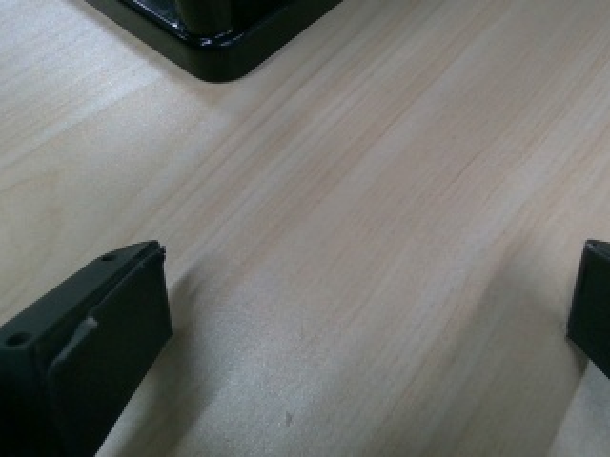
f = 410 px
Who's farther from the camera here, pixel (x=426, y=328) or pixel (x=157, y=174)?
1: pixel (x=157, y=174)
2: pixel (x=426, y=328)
1: pixel (x=157, y=174)
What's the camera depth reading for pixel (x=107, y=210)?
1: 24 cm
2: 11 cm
2: 11 cm
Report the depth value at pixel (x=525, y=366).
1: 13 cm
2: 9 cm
2: 9 cm
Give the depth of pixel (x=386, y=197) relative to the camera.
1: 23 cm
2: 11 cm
2: 11 cm
